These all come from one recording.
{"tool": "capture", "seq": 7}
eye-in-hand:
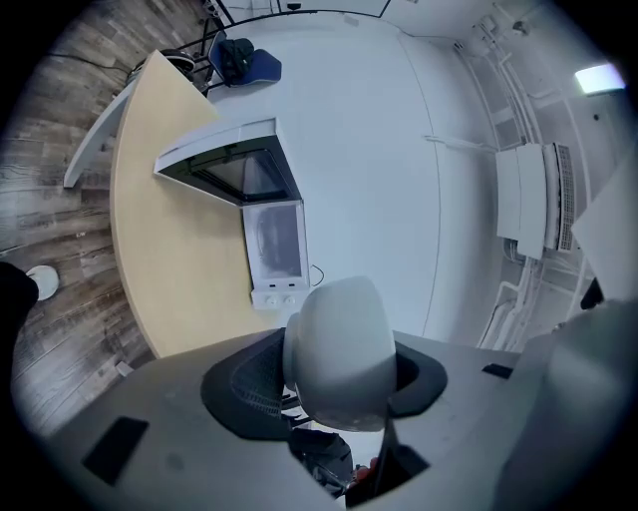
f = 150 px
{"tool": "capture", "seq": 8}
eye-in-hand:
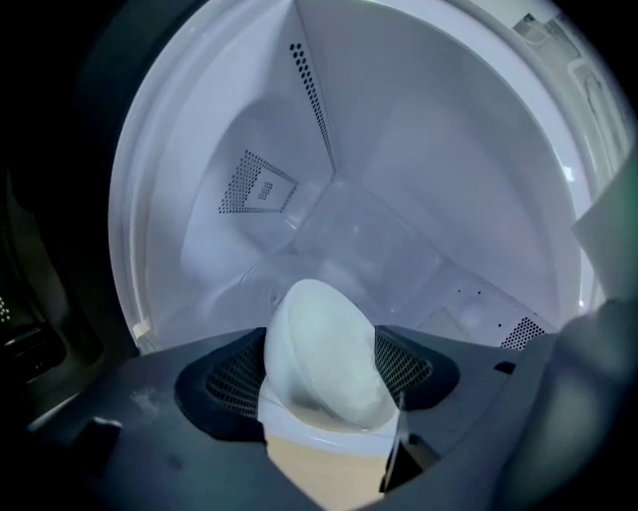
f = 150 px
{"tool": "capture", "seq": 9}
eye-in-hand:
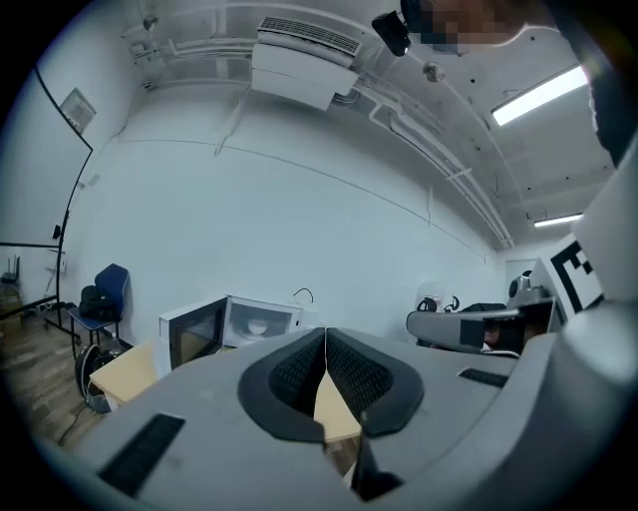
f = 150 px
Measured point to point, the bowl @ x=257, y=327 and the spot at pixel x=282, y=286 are 48.1 centimetres apart.
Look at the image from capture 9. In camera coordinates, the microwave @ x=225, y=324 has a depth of 53.2 centimetres.
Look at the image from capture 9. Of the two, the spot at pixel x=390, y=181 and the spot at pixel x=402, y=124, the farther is the spot at pixel x=390, y=181.
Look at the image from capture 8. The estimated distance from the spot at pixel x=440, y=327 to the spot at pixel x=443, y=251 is 12.7 centimetres.
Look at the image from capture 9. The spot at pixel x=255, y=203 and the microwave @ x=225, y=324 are 91.7 centimetres apart.
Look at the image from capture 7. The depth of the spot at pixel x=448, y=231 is 109.3 centimetres.
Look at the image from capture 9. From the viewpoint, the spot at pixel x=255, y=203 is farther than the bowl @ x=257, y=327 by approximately 45.9 centimetres.
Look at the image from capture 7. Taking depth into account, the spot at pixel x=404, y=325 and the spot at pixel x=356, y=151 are 156.7 centimetres apart.
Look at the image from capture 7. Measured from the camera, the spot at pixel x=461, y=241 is 112.0 centimetres away.
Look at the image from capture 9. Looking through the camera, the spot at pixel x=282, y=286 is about 112.1 centimetres away.
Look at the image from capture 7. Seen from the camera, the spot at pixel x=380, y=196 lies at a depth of 100.8 centimetres.
